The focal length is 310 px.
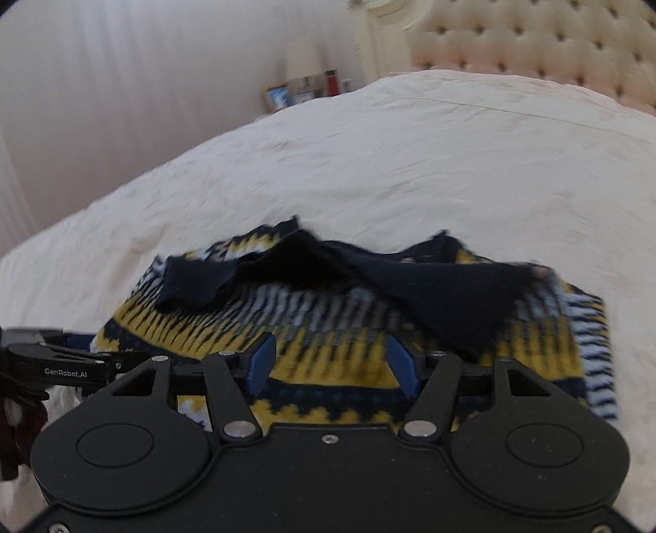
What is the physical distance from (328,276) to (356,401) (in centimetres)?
9.9

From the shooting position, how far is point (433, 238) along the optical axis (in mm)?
267

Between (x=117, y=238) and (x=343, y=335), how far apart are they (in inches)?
17.25

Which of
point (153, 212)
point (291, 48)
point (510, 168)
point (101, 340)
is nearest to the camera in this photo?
point (101, 340)

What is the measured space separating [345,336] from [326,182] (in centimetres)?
27.3

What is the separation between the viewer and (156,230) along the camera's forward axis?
0.405 metres

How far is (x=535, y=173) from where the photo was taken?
351mm

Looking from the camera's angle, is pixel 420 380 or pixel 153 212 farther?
pixel 153 212

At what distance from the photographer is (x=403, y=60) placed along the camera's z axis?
1020mm

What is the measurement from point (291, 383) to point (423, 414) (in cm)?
12.8

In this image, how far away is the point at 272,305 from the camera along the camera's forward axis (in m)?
0.228

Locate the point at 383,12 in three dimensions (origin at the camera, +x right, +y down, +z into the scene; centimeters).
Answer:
(21.2, -107.3, 91.5)

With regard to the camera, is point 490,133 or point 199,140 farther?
point 199,140

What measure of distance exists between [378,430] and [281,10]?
1822mm

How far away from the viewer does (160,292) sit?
0.261 m

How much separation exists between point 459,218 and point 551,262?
0.109m

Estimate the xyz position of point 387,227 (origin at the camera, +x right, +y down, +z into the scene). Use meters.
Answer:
(0.056, -0.044, 0.309)

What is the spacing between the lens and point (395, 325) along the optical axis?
0.630ft

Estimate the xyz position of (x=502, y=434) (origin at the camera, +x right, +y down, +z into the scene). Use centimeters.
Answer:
(3.5, 3.4, 4.9)

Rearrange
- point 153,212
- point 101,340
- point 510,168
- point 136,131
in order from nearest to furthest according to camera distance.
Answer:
point 101,340 → point 510,168 → point 153,212 → point 136,131

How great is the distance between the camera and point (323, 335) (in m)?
0.200

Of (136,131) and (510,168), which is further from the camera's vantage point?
(136,131)

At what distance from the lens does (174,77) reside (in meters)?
1.032
